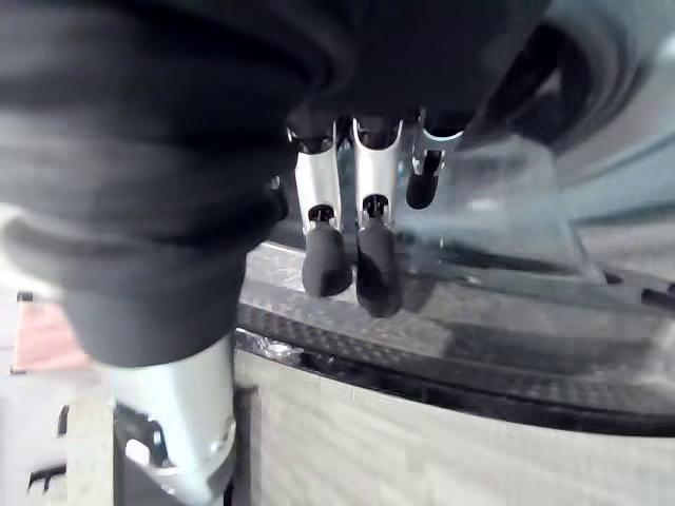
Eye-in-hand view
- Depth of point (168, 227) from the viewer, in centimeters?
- 6.3 centimeters
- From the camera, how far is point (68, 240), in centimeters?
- 6.1 centimeters
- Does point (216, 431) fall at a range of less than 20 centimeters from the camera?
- yes
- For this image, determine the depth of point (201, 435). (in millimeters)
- 97 millimeters
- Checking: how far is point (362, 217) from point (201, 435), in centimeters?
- 10.1 centimeters
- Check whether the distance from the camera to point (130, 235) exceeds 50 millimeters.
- yes
